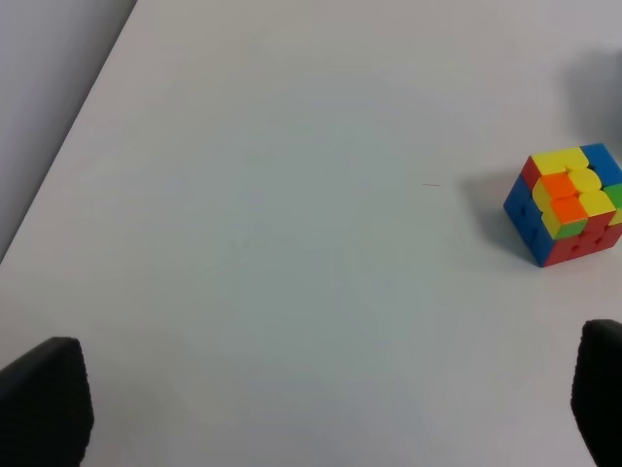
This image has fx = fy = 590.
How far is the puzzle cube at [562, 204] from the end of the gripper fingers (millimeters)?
303 millimeters
